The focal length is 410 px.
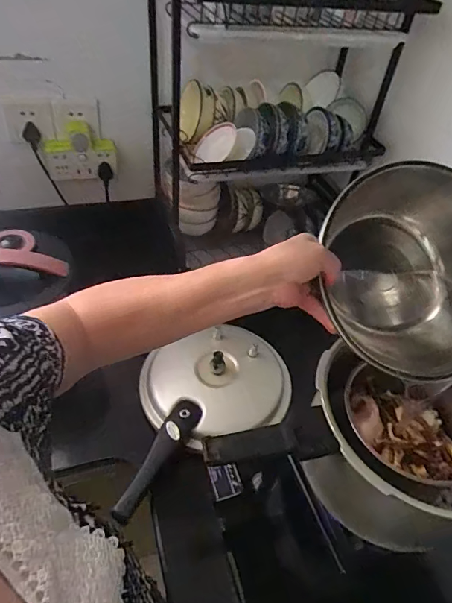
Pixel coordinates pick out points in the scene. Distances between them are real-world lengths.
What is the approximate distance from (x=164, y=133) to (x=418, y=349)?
621 millimetres

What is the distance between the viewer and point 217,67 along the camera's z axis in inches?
29.23

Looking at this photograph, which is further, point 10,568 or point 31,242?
point 31,242

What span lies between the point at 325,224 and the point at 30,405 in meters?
0.34

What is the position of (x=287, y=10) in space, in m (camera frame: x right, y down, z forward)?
(0.087, -0.410, 0.579)

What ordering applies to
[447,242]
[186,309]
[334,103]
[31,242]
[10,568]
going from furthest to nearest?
[334,103], [31,242], [447,242], [186,309], [10,568]

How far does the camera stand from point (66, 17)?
0.72 metres

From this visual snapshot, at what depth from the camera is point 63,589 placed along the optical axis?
24.2cm

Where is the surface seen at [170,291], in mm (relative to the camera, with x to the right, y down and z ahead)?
(-56, -11, 420)

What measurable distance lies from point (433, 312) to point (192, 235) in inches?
22.43

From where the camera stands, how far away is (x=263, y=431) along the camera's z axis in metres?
0.47

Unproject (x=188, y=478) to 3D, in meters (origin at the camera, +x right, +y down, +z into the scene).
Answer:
(-0.074, 0.347, 0.811)

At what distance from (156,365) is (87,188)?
1.344 feet

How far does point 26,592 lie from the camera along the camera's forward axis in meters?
0.22

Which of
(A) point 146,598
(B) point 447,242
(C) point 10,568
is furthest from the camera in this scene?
(B) point 447,242

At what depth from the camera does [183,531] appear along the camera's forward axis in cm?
78.1

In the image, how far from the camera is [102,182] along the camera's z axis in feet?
2.79

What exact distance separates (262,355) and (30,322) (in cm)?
46.4

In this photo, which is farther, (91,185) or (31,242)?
(91,185)

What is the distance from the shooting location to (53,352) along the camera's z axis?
0.35 meters

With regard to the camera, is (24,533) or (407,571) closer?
(24,533)

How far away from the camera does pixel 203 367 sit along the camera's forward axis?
2.356ft

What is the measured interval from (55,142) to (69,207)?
14.9 cm
